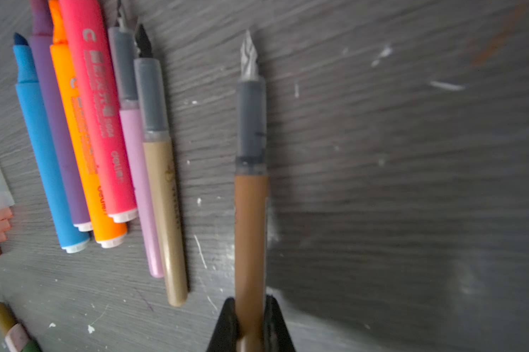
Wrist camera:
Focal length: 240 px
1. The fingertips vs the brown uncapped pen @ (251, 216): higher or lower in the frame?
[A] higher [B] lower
[B]
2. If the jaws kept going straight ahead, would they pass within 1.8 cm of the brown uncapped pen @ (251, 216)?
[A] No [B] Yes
[A]
